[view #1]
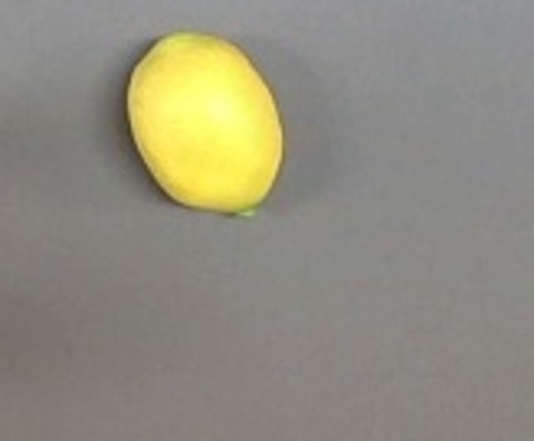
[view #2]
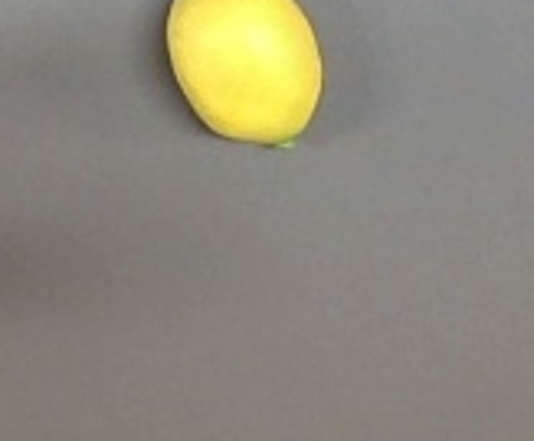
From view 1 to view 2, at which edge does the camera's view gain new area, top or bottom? Bottom.
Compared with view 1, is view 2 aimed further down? Yes.
